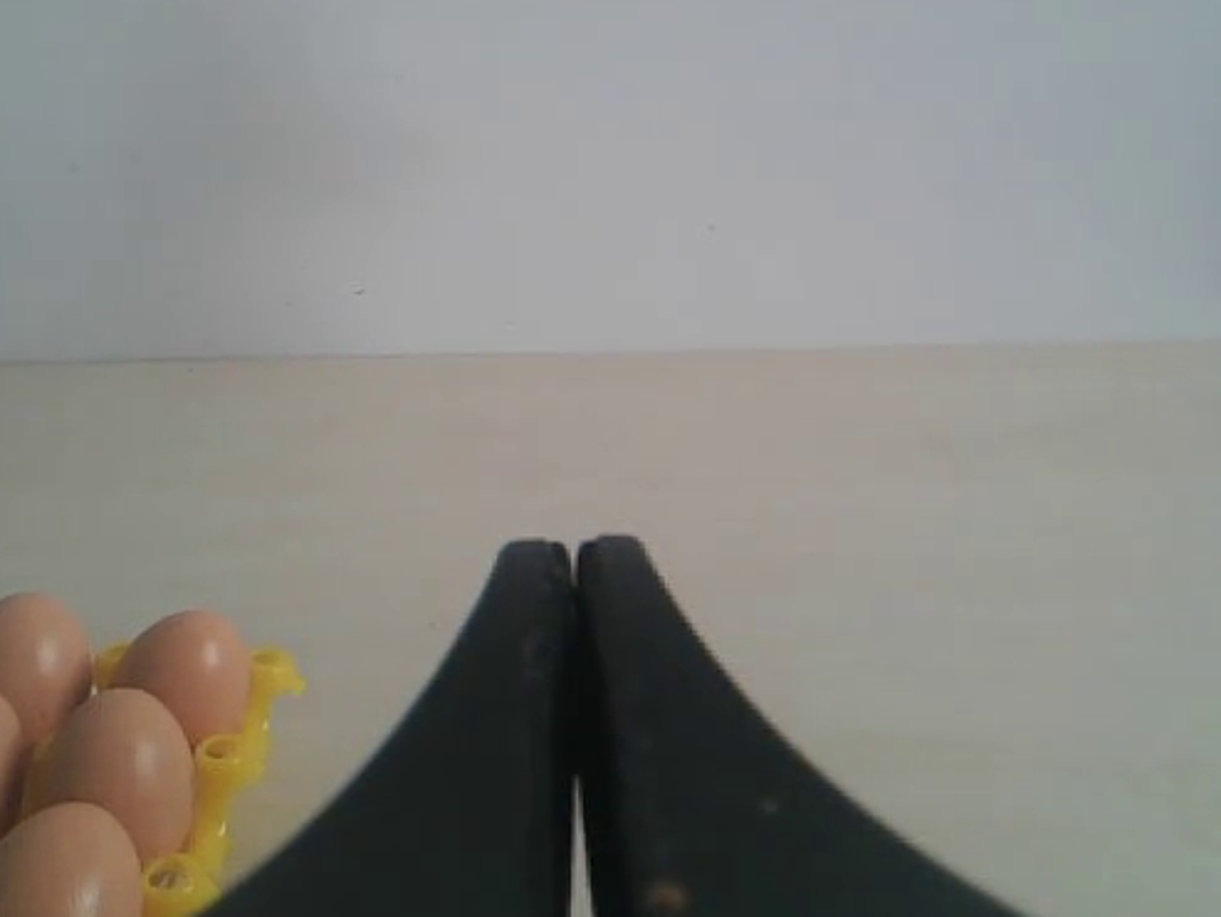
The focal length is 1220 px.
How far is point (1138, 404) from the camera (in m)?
0.665
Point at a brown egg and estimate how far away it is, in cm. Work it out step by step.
Pixel: (122, 757)
Opposite edges: (62, 727), (192, 804)
Apparent size = √((192 − 62)² + (804 − 727)²) = 151 px
Real size ≈ 4.2 cm
Depth = focal length × real size ÷ apparent size = 1220 × 4.2 ÷ 151 = 33.9 cm
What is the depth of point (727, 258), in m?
0.705
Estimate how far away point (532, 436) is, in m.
0.642
